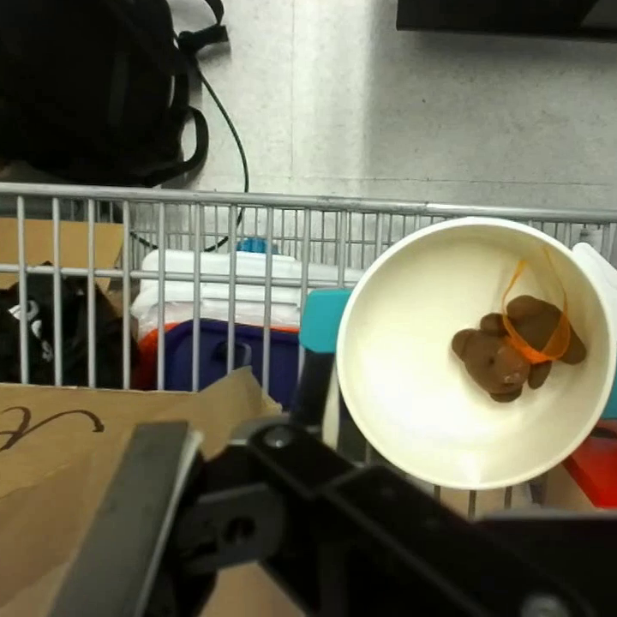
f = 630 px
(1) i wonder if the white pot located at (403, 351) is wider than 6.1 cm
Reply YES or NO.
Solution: YES.
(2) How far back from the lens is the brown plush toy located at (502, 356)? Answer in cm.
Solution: 30.7 cm.
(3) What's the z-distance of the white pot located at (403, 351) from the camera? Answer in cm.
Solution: 31.6 cm.
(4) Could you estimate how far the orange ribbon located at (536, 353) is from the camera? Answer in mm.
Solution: 308 mm.
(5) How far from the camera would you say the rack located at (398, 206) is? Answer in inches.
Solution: 13.0 in.
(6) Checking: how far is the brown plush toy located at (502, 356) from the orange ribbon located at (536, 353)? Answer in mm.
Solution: 17 mm.
